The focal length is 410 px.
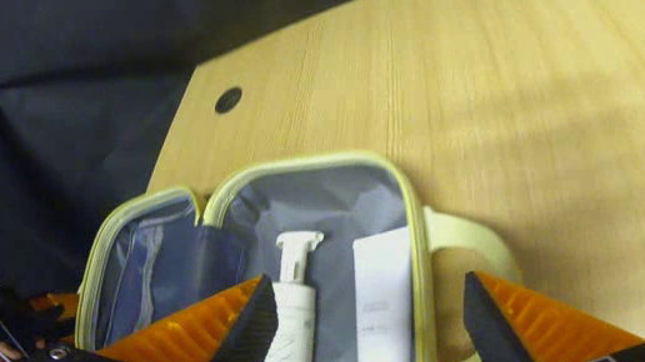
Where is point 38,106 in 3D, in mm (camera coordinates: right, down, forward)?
(-553, -128, 621)

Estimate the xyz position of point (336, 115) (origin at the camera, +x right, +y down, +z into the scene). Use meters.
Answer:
(0.016, -0.085, 0.454)

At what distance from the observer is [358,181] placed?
340 millimetres

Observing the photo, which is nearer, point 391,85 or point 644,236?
point 644,236

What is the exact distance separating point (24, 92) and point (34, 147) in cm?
13.0

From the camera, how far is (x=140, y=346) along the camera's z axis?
4.03 inches

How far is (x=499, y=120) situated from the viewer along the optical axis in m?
0.350

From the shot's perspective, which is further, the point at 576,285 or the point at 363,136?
the point at 363,136

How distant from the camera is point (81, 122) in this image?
67.8 cm

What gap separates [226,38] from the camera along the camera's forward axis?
574 mm

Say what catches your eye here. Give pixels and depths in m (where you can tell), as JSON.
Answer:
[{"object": "white pump bottle", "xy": [293, 332], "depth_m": 0.284}, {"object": "small suitcase", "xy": [305, 165], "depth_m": 0.345}, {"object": "wooden table", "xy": [616, 126], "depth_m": 0.282}, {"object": "white tube", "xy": [383, 317]}]

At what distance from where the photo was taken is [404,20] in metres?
0.469

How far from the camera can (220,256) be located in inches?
13.59

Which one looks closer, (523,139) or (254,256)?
(523,139)

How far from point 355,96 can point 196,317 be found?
0.376m

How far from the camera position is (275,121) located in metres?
0.501

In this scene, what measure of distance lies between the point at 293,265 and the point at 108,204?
2.024 feet

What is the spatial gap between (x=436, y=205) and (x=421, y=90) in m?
0.149
